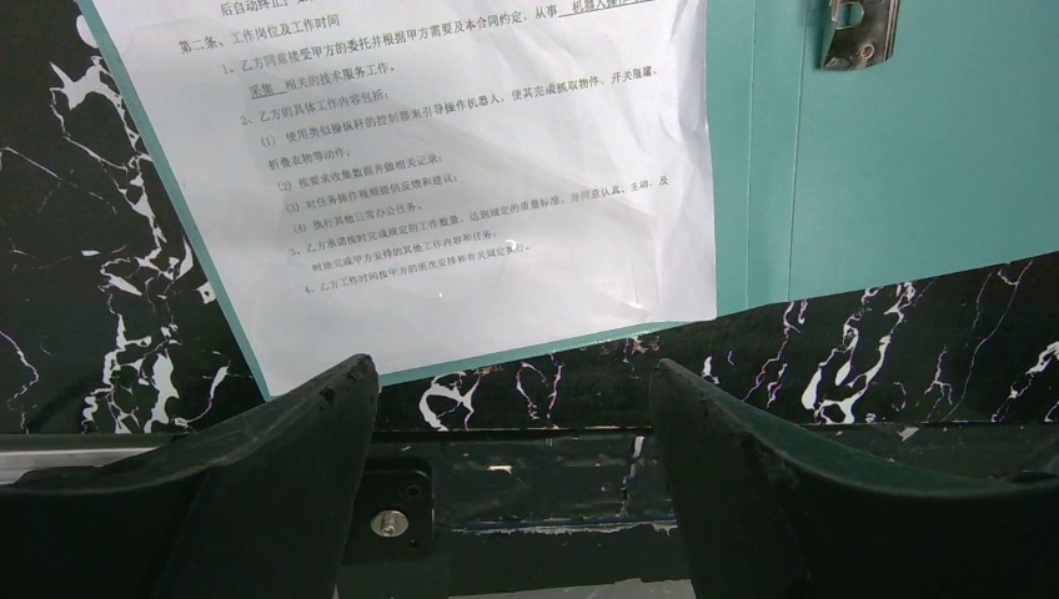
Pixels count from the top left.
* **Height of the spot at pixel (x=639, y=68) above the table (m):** 0.000
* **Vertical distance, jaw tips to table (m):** 0.094
